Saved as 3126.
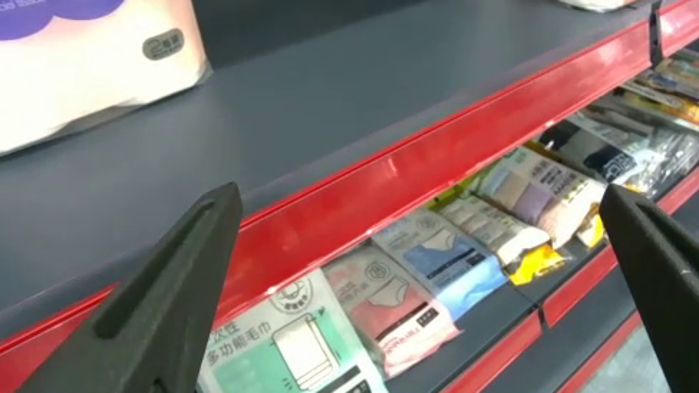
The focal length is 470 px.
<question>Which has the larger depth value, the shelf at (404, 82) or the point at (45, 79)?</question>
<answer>The shelf at (404, 82)</answer>
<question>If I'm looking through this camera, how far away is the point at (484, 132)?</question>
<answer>295 mm</answer>
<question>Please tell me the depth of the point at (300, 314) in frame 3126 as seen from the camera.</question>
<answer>550 mm</answer>
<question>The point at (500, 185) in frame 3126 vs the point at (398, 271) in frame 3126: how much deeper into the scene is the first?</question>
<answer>120 mm</answer>
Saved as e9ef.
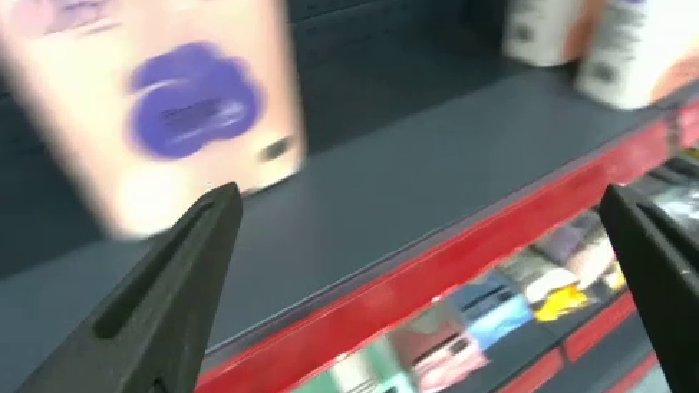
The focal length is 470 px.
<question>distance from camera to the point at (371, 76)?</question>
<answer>528 mm</answer>
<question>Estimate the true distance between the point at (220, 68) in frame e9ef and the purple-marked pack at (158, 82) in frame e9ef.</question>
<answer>39 mm</answer>
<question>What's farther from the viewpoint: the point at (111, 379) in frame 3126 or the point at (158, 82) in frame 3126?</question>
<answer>The point at (158, 82) in frame 3126</answer>
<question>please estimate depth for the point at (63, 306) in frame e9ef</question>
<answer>318 mm</answer>
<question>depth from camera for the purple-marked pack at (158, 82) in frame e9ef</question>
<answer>300 mm</answer>
